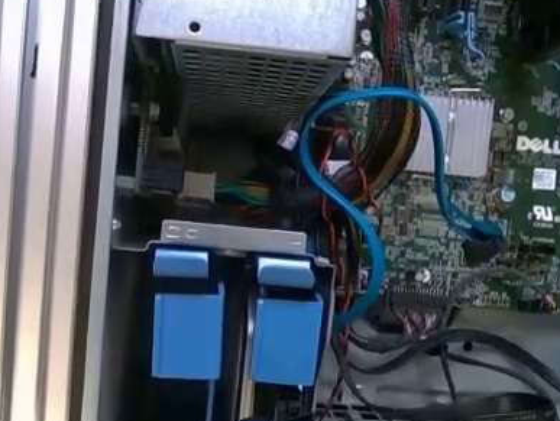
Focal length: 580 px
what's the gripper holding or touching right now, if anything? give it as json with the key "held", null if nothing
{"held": null}
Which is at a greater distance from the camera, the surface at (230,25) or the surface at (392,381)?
The surface at (392,381).
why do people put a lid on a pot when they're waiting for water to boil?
the lid traps heat and steam, so the water boils sooner.
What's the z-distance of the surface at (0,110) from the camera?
31.4 cm.
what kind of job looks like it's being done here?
working inside an open computer
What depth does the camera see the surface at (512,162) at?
33.1 cm.
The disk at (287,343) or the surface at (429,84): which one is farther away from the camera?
The surface at (429,84).
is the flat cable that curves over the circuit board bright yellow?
no, it's blue
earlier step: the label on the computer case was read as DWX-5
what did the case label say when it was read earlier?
the case label was read as DWX-5.
